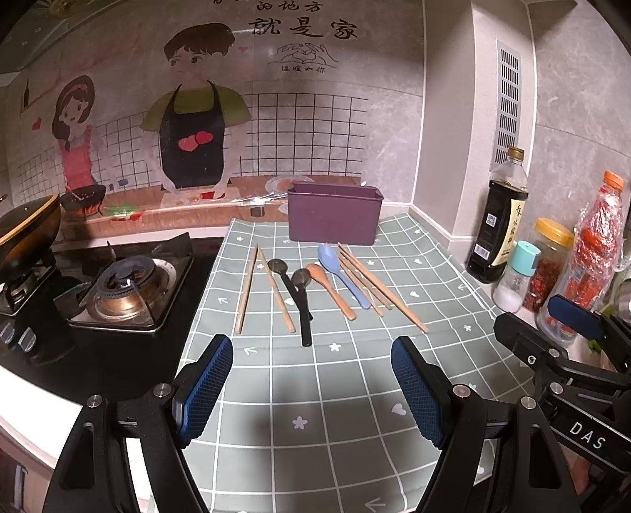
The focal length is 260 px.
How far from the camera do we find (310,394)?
0.231 meters

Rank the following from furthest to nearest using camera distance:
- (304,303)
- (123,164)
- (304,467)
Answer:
(123,164), (304,303), (304,467)

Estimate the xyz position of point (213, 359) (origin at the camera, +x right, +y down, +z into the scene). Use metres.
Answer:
(-0.039, 0.039, 0.087)

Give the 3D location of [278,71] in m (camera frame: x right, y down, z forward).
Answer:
(-0.077, -0.399, 0.442)

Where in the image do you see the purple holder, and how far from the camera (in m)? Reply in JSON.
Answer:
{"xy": [334, 212], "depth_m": 0.492}

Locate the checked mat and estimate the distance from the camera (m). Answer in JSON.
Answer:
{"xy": [331, 404], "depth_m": 0.222}

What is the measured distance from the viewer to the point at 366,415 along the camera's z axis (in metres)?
0.210

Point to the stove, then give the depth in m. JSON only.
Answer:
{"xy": [131, 292], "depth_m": 0.305}

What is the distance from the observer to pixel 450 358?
0.268 m

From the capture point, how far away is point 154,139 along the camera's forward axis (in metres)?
0.469

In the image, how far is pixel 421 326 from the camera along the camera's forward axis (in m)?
0.315

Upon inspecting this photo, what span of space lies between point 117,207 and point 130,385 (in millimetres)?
534

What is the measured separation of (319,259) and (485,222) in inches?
12.58

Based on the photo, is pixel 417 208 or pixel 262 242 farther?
pixel 417 208

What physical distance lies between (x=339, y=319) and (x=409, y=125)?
486 millimetres

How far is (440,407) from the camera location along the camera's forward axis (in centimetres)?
6.3

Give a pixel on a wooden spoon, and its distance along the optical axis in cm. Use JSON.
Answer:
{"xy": [331, 290], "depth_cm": 38.3}

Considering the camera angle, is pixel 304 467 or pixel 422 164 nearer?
pixel 304 467

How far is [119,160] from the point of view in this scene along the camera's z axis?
47.1 centimetres

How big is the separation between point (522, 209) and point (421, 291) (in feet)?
0.852

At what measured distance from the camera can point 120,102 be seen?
0.400 meters
